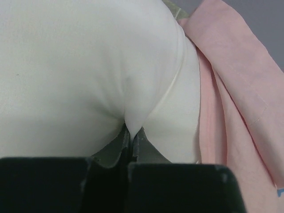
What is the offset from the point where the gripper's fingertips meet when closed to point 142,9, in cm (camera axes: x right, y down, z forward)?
(0.6, -10.3, 0.1)

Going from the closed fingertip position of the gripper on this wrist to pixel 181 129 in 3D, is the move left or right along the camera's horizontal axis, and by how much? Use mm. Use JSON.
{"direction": "right", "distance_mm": 46}

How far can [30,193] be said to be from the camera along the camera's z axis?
30 millimetres

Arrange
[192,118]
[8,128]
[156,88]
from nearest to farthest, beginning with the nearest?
[8,128]
[156,88]
[192,118]

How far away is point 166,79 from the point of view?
6.43 inches

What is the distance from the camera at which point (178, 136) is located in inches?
6.70

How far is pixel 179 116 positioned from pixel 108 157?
10.6 cm

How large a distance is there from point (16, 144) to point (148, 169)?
121 mm

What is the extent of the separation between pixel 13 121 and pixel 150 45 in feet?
0.391

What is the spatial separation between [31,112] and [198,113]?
14.9cm

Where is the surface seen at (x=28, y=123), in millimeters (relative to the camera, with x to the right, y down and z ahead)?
(-79, 11, 120)

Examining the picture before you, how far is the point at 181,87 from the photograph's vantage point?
17.5 cm

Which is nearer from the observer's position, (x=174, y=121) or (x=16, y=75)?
(x=16, y=75)

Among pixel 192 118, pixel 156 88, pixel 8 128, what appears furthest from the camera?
pixel 192 118

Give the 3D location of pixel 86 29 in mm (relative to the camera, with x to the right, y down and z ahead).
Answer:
(-44, -61, 136)

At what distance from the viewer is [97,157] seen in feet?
0.257

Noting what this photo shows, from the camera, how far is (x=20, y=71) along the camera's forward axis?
122 millimetres

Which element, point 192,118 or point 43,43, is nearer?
point 43,43

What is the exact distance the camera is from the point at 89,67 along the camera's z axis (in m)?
0.136

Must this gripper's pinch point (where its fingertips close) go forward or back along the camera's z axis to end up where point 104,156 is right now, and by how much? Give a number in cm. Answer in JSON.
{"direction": "back", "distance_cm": 6.9}

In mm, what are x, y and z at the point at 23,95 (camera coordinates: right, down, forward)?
(-83, -9, 121)

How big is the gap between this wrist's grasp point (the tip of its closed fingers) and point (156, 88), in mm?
41

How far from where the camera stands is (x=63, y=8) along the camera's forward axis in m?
0.133

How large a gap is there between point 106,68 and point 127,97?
2.9cm

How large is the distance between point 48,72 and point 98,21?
5.7 centimetres

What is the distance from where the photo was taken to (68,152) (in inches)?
5.22
